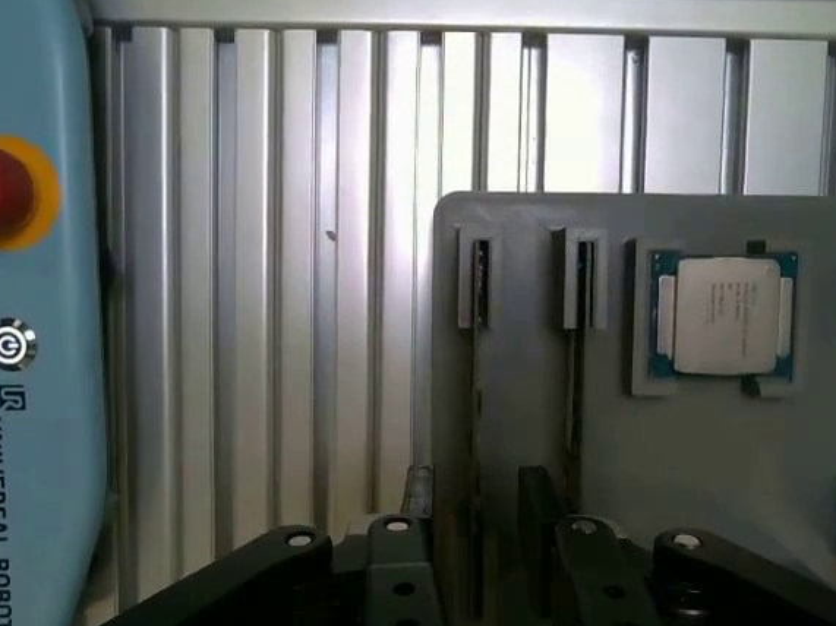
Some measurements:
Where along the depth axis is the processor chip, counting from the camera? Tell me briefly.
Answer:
The z-distance from the camera to the processor chip is 20.5 centimeters.
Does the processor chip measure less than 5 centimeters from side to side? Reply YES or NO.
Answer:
YES
